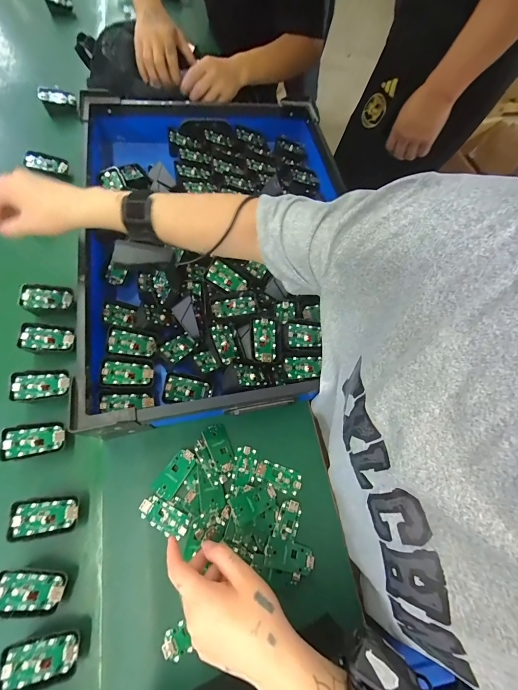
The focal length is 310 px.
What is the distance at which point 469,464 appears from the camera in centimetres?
20.1

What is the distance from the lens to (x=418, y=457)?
0.750 ft

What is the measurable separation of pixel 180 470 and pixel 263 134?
70.0 cm

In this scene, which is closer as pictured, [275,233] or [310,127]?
[275,233]

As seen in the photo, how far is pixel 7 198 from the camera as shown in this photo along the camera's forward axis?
0.355 m

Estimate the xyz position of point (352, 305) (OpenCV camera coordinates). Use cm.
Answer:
(9.4, -4.0, 30.7)

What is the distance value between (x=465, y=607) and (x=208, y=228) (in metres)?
0.407

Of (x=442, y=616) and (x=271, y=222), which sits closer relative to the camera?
(x=442, y=616)

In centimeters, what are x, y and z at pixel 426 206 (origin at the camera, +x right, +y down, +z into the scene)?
(12.1, -10.0, 22.2)

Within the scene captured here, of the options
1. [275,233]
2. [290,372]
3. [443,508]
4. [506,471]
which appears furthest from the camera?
[290,372]

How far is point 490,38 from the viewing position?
45.6 centimetres

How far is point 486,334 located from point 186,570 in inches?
12.90

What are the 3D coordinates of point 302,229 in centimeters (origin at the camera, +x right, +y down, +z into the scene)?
(4.4, -11.5, 30.7)

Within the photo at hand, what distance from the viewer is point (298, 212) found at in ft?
1.041

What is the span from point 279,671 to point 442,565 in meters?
0.166

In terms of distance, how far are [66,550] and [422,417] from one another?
44.3 centimetres

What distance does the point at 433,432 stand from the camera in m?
0.223

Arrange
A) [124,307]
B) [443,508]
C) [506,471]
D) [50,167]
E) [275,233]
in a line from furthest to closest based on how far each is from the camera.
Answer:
[50,167]
[124,307]
[275,233]
[443,508]
[506,471]

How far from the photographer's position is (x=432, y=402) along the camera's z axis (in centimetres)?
22.5

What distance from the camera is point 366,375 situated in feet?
0.945

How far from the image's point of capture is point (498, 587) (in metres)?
0.190

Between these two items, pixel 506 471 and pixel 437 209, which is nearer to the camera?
pixel 506 471

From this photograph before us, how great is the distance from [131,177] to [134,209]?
0.919 ft
